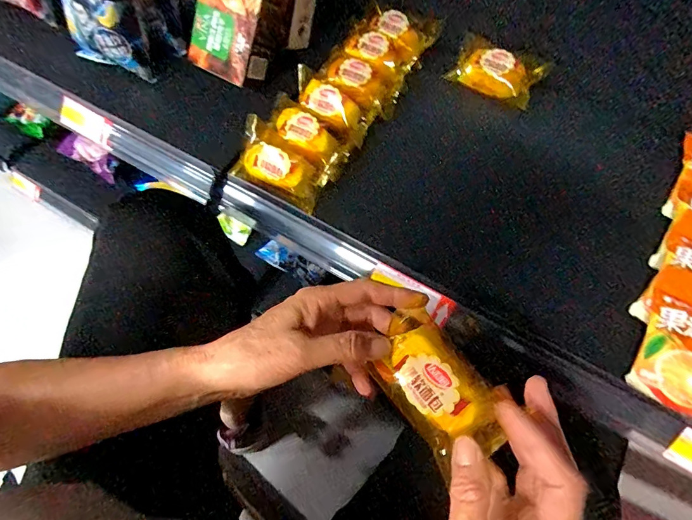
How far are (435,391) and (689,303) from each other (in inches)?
11.38

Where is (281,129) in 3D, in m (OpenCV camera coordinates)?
(-0.074, -0.151, 0.432)

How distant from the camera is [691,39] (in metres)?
0.44

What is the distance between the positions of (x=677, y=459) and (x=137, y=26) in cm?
73.4

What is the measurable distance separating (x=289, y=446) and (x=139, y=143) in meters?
0.56

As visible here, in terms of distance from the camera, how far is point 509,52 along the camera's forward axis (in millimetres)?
474

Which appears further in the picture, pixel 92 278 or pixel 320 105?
pixel 92 278

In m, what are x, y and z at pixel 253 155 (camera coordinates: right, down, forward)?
(-0.102, -0.117, 0.416)

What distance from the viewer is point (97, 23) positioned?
443 millimetres

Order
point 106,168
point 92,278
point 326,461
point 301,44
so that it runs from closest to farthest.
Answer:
1. point 301,44
2. point 326,461
3. point 106,168
4. point 92,278

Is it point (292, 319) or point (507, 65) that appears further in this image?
point (507, 65)

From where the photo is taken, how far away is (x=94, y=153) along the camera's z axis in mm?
775

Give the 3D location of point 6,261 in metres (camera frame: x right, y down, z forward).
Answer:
(-0.996, 0.005, 1.097)

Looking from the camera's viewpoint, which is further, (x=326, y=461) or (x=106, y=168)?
(x=106, y=168)

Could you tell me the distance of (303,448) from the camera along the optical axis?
2.252 ft

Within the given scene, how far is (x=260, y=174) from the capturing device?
415 millimetres

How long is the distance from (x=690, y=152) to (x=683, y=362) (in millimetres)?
264

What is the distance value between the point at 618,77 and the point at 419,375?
48.9 cm

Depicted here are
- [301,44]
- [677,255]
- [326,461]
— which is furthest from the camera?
[326,461]

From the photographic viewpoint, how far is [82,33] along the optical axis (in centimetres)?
47.0

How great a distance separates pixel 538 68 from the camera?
0.48m

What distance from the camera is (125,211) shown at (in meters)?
0.82

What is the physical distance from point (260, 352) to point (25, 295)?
1.24 m
